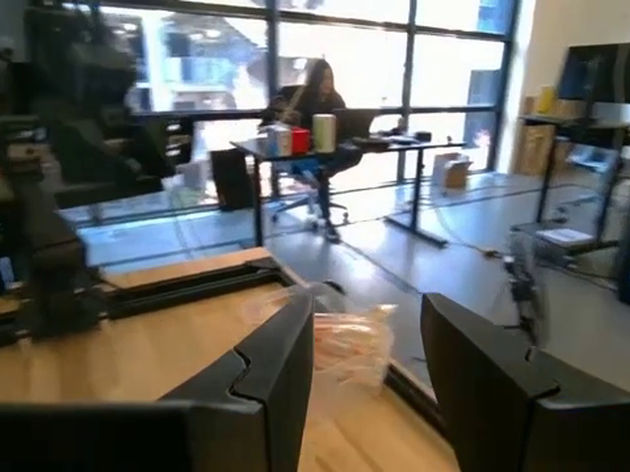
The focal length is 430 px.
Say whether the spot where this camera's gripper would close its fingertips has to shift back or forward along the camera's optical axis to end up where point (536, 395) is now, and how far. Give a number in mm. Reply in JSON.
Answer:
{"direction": "back", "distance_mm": 51}

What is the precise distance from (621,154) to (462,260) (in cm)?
123.4

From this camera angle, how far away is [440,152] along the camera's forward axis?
4.64 metres

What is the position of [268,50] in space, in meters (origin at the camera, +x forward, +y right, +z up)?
(3.637, -0.394, 1.587)

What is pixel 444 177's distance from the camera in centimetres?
453.2

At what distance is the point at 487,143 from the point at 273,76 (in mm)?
2873

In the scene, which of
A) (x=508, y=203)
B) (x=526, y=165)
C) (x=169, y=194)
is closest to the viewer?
(x=169, y=194)

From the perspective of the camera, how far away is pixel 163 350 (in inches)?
24.90

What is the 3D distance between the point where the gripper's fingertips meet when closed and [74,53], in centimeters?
43.5

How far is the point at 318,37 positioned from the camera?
12.276 feet

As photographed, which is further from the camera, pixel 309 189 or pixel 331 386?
pixel 309 189

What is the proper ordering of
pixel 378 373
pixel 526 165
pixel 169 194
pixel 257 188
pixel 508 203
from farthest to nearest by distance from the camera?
pixel 526 165 → pixel 508 203 → pixel 169 194 → pixel 257 188 → pixel 378 373

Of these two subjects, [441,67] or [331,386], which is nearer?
[331,386]

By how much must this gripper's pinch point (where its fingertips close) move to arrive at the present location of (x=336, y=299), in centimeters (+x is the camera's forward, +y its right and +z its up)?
(54.1, 1.8, -7.9)

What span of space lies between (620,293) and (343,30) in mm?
3040

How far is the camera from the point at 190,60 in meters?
3.45

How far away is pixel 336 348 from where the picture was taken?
0.51 m

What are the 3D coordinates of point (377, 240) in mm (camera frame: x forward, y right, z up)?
(3328, 494, -36)

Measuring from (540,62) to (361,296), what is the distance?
3.93 metres

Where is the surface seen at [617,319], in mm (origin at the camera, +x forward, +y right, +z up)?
(2262, 1677, -463)

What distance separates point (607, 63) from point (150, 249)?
3.21m

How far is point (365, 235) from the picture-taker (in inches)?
135.74

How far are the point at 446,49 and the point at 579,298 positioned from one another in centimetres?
308.3

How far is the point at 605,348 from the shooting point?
2.01m

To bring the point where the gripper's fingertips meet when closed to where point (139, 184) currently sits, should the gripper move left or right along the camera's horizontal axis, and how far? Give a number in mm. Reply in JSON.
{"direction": "left", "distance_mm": 165}

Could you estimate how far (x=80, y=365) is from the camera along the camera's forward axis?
0.60 metres
